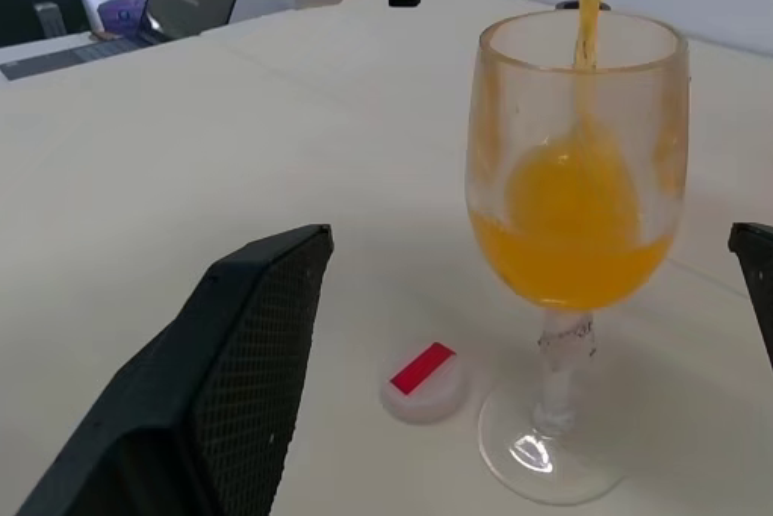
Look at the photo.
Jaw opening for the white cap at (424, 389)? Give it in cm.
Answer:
approx. 3.7 cm
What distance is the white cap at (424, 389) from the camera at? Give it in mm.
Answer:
approx. 254 mm
